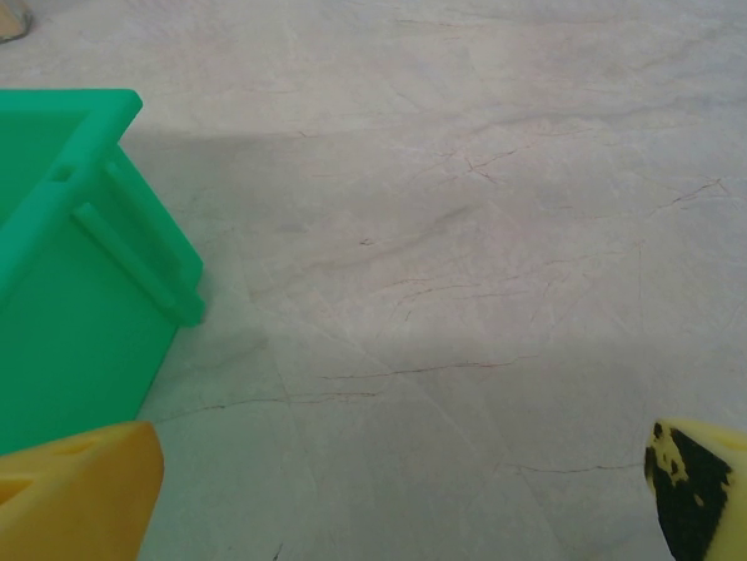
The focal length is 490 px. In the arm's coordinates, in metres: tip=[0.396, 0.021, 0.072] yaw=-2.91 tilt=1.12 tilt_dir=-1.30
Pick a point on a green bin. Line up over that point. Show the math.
Green bin: pixel (69, 286)
Going straight down, the gripper lands at: (421, 513)
Gap right in the picture ~ -0.086 m
Gap up in the picture ~ 0.044 m
Picture right, in the arm's axes = (cos(yaw), sin(yaw)) = (cos(-2.91), sin(-2.91)) = (-0.973, -0.230)
Picture up, in the arm's axes = (-sin(yaw), cos(yaw)) = (0.230, -0.973)
Move = gap right * picture right + gap up * picture up = -0.086 * (-0.973, -0.230) + 0.044 * (0.230, -0.973) = (0.094, -0.023) m
New position = tip + move = (0.396, 0.021) + (0.094, -0.023) = (0.490, -0.002) m
Distance to move = sqrt(0.094**2 + (-0.023)**2) = 0.097 m
Lined up before the move (within 0.02 m)? 0.097 >= 0.02, so no
